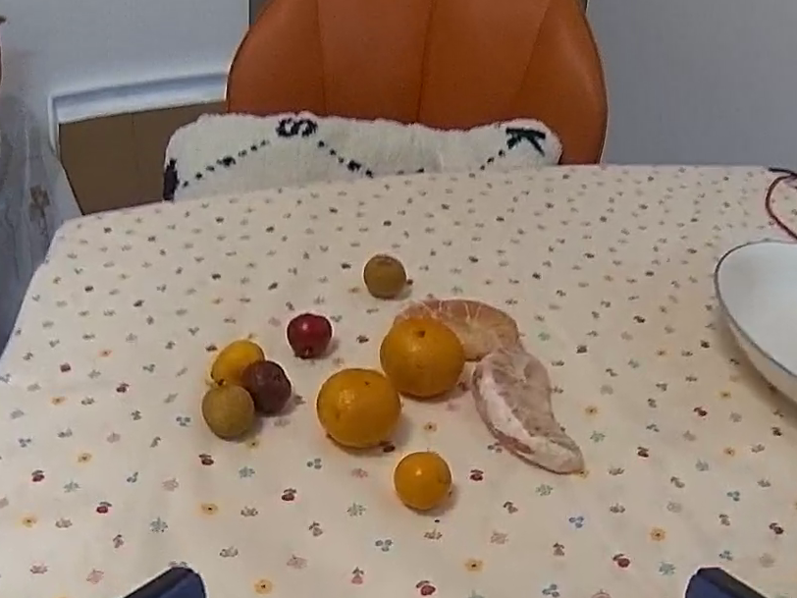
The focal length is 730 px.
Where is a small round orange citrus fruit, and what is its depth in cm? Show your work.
Pixel: (357, 407)
Endpoints: (316, 408), (400, 408)
Size in the image = 400 - 316 = 84 px
Actual size ≈ 3.9 cm
Depth = focal length · actual size / size in the image = 730 · 3.9 / 84 = 33.9 cm
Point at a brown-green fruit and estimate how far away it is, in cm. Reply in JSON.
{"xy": [226, 407], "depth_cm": 33.9}
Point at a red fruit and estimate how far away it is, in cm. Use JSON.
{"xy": [308, 332], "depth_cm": 39.3}
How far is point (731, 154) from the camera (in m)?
1.38
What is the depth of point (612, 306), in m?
0.47
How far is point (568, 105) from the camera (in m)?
0.82
